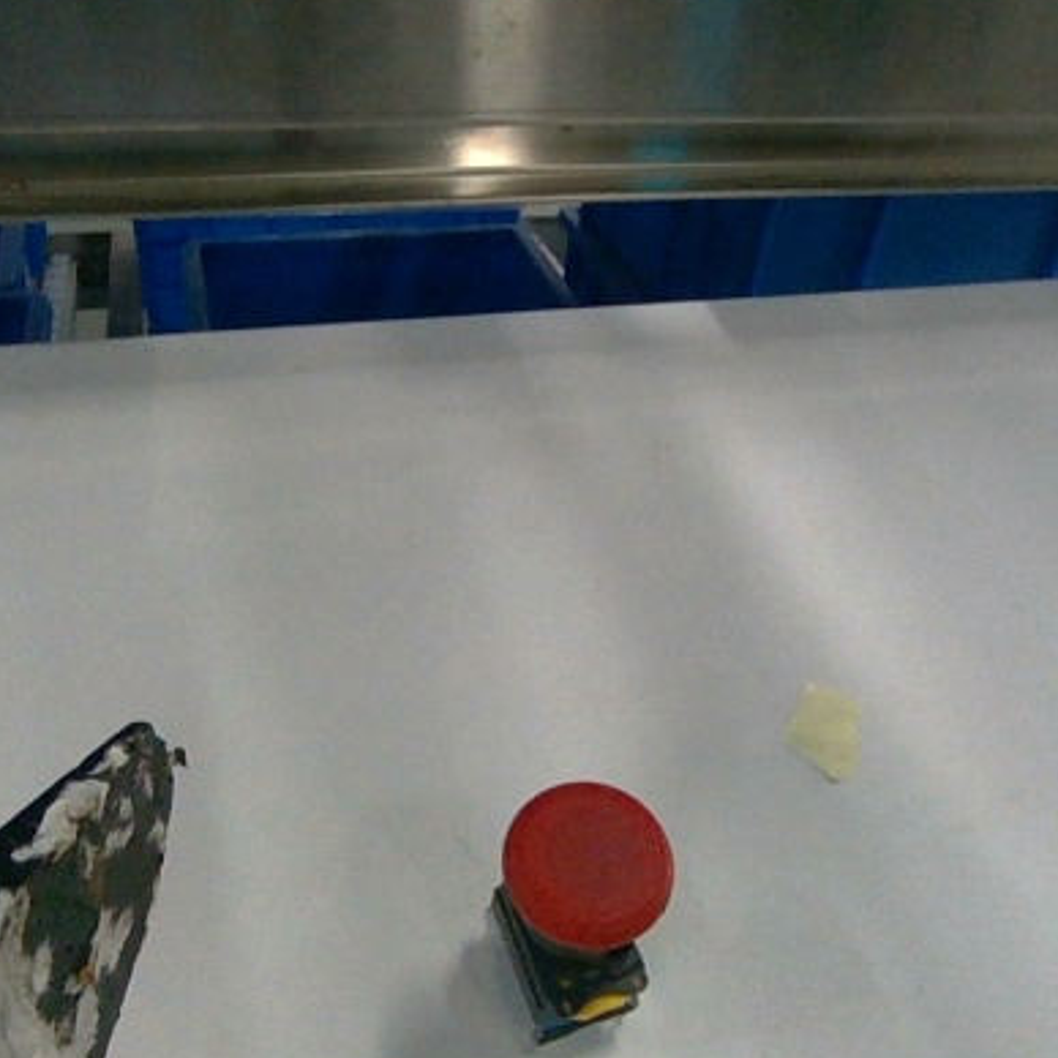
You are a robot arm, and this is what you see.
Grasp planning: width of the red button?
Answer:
0.037 metres
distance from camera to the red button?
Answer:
0.241 metres
